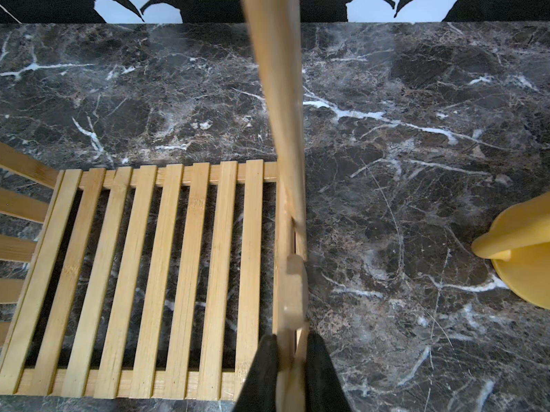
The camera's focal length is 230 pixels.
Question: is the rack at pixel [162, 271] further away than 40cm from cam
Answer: no

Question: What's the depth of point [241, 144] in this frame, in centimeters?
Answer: roughly 29.1cm

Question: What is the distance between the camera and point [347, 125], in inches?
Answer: roughly 11.0in

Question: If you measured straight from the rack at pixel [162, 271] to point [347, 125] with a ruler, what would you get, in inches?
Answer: roughly 10.0in

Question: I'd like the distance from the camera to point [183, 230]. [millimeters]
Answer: roughly 258mm

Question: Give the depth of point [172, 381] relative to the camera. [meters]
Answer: roughly 0.203m

